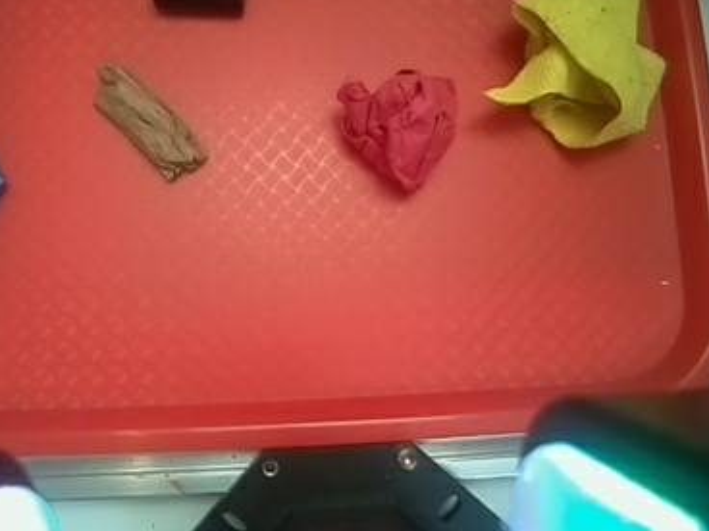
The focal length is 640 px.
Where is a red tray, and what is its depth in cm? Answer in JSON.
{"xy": [284, 393], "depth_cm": 29.2}
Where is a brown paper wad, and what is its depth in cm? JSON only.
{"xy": [151, 118], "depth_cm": 29.4}
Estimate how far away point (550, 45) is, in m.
0.277
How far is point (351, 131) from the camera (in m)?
0.291
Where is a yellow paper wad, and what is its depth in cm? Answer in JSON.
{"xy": [586, 56], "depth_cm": 26.5}
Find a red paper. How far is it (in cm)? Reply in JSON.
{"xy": [397, 126], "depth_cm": 27.5}
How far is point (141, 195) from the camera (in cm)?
29.7
